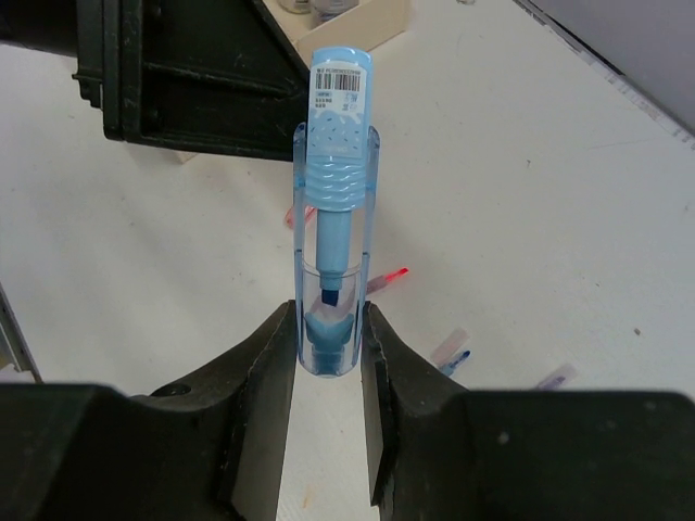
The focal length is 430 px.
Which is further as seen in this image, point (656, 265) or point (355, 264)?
point (656, 265)

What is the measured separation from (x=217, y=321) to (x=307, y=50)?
302mm

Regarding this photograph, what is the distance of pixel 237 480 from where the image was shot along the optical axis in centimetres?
6.6

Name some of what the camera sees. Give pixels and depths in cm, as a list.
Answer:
- light-blue highlighter [335,207]: 12.9 cm
- barcode [342,76]: 12.6 cm

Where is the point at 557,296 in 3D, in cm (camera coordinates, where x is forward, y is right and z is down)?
(41.7, 20.7, 2.9)

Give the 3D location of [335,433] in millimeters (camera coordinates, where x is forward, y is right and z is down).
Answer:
(368, -11, 145)

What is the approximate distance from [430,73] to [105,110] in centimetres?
47.1

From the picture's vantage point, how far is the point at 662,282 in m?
0.42

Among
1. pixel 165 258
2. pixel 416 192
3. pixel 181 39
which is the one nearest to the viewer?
pixel 181 39

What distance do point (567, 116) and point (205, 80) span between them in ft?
1.60

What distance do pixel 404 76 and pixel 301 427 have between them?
0.42 metres

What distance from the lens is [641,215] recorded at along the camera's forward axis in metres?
0.45

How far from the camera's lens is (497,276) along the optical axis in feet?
1.39

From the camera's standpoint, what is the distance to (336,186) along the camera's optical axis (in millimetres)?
128

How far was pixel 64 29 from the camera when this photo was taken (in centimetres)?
15.4

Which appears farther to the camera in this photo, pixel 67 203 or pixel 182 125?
pixel 67 203

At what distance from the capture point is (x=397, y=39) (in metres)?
0.54

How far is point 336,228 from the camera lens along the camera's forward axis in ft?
0.43
